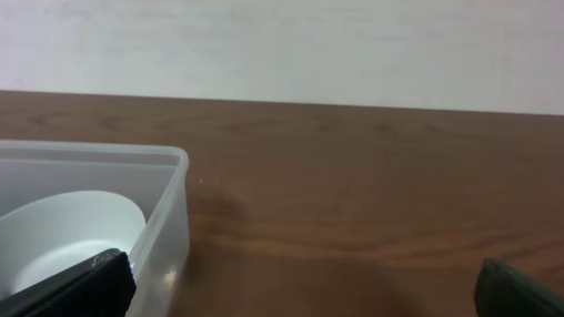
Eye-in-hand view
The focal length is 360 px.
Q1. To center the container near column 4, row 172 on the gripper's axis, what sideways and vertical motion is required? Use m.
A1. Left: 0.248 m / down: 0.068 m.

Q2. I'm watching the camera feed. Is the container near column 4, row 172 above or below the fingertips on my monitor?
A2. Above.

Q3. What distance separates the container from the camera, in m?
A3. Roughly 0.299 m.

